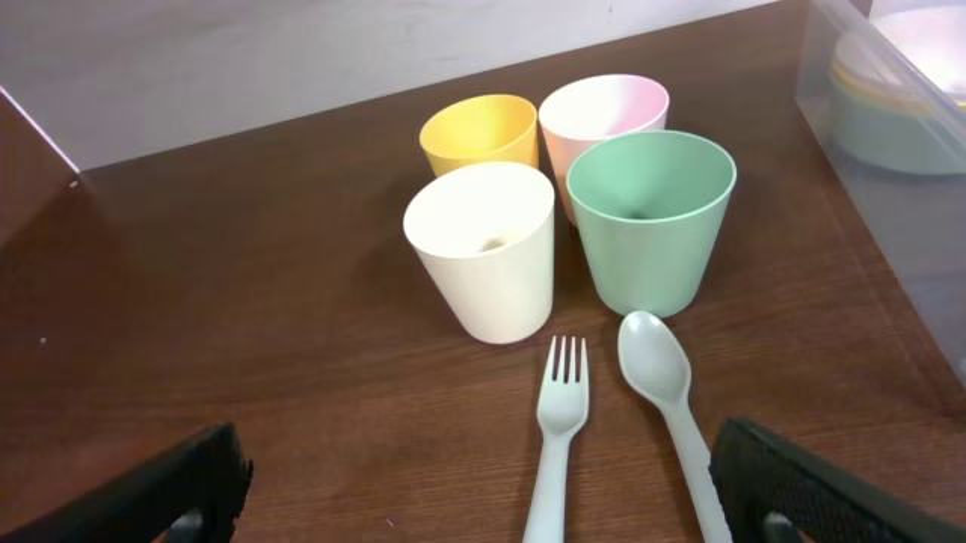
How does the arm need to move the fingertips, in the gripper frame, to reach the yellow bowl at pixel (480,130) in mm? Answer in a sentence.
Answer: Relative to the jaws and in their own frame, the yellow bowl at pixel (480,130) is 4 mm left, 10 mm up and 284 mm forward.
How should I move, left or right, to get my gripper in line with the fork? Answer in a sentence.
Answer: To bring the tool in line with the fork, nudge it right.
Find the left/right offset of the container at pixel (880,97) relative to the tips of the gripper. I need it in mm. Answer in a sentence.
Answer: Compared with the fingertips, the container sits off to the side by 200 mm right.
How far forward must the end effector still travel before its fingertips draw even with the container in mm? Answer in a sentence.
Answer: Moving straight along its axis, the tool tip reaches the level of the container after 189 mm.
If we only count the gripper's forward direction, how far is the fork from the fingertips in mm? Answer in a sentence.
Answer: Looking down the gripper's axis, the fingertips are behind the fork by 131 mm.
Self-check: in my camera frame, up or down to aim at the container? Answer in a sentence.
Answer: To point right at the container, the image-frame shift for the gripper is up.
